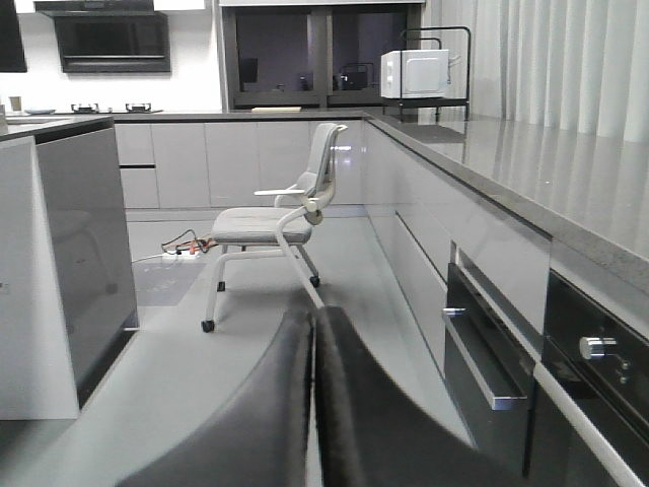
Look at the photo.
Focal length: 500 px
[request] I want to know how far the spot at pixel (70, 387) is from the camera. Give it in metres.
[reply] I'd say 1.603 m.
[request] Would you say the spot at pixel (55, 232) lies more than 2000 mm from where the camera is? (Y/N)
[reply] N
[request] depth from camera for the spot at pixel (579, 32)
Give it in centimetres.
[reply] I'd estimate 196.9 cm.
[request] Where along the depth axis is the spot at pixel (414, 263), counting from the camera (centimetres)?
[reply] 208.3 cm, roughly.
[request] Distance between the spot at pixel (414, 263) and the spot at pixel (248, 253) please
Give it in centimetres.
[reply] Around 69.6 cm, point to point.
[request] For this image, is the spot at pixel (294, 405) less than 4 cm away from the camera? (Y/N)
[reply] N
